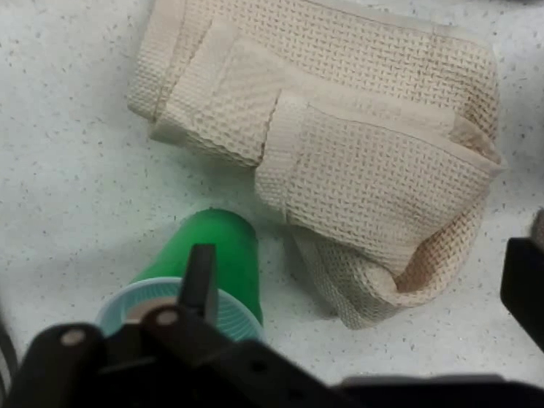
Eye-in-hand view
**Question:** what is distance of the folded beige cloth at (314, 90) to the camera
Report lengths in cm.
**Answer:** About 30.9 cm.

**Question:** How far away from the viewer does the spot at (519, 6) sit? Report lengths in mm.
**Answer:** Somewhere near 302 mm.

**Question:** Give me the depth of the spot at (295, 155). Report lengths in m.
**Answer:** 0.290 m, roughly.

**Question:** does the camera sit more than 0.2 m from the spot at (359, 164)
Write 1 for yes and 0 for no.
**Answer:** 1

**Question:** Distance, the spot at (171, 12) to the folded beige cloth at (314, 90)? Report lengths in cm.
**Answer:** ~9.2 cm

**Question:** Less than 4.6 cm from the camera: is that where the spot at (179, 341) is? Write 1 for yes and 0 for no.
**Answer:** 0

